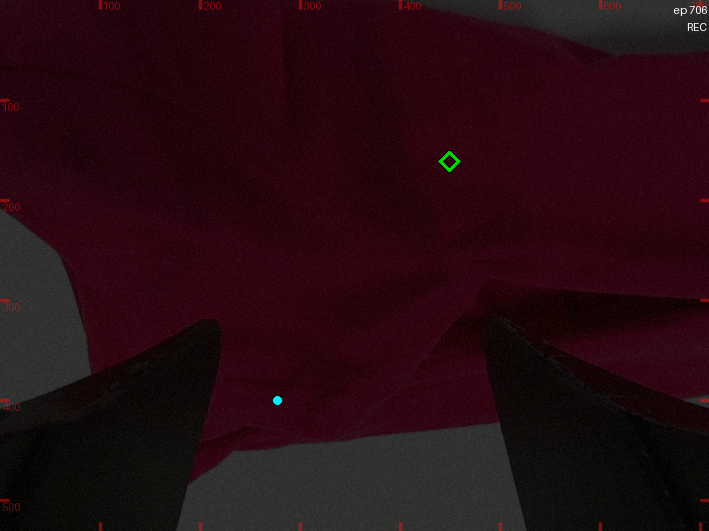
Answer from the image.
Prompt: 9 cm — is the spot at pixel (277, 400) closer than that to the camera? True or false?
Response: False

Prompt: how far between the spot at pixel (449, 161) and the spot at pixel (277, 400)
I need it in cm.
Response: 11.4

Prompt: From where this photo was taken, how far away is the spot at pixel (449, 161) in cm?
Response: 15.8

